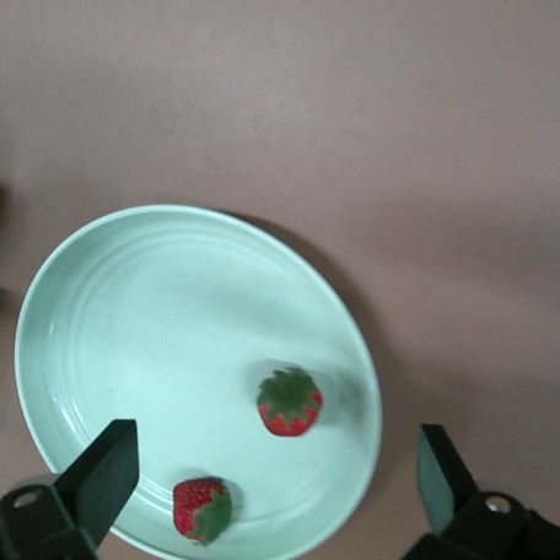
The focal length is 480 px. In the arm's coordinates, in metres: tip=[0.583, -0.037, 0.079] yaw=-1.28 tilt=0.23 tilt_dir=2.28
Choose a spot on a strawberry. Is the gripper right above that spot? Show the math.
Strawberry: at (289, 400)
Going straight down, the gripper lands at: (321, 365)
Error right in the image ≈ -0.011 m
Error up in the image ≈ -0.010 m
Image right, in the arm's axes = (cos(yaw), sin(yaw)) = (cos(-1.28), sin(-1.28)) = (0.287, -0.958)
Image up, in the arm's axes = (-sin(yaw), cos(yaw)) = (0.958, 0.287)
Move = error right × image right + error up × image up = -0.011 × (0.287, -0.958) + (-0.010) × (0.958, 0.287) = (-0.013, 0.008) m
Goal = tip + move = (0.583, -0.037) + (-0.013, 0.008) = (0.570, -0.029) m
Length of the move = √((-0.013)² + 0.008²) = 0.015 m
Lined up (within 0.02 m)? 0.015 < 0.02, so yes
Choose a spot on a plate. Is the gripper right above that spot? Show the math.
Plate: at (161, 313)
Going straight down, the gripper lands at: (321, 365)
Error right in the image ≈ -0.088 m
Error up in the image ≈ 0.022 m
Image right, in the arm's axes = (cos(yaw), sin(yaw)) = (cos(-1.28), sin(-1.28)) = (0.287, -0.958)
Image up, in the arm's axes = (-sin(yaw), cos(yaw)) = (0.958, 0.287)
Move = error right × image right + error up × image up = -0.088 × (0.287, -0.958) + 0.022 × (0.958, 0.287) = (-0.004, 0.091) m
Goal = tip + move = (0.583, -0.037) + (-0.004, 0.091) = (0.579, 0.054) m
Length of the move = √((-0.004)² + 0.091²) = 0.091 m
Lined up (within 0.02 m)? 0.091 ≥ 0.02, so no
